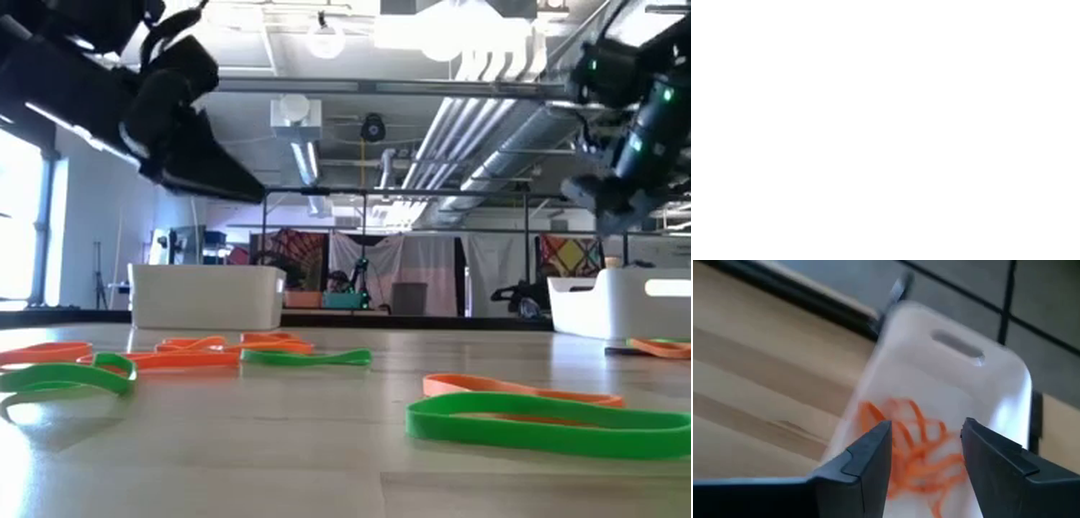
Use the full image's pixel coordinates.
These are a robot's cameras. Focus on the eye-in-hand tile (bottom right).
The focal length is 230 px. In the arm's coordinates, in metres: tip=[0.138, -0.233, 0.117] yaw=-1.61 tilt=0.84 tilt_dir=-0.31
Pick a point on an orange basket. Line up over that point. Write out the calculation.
Orange basket: at (996, 382)
Spot straight below the gripper: (881, 462)
Offset right in the picture ~ 0.108 m
Offset up in the picture ~ 0.077 m
Picture right, in the arm's axes = (cos(yaw), sin(yaw)) = (cos(-1.61), sin(-1.61)) = (-0.039, -0.999)
Picture up, in the arm's axes = (-sin(yaw), cos(yaw)) = (0.999, -0.039)
Move = offset right * picture right + offset up * picture up = 0.108 * (-0.039, -0.999) + 0.077 * (0.999, -0.039) = (0.073, -0.111) m
Target = tip + move = (0.138, -0.233) + (0.073, -0.111) = (0.211, -0.344) m
Distance to move = sqrt(0.073**2 + (-0.111)**2) = 0.133 m
Lined up to begin with (within 0.02 m)? 0.133 >= 0.02, so no
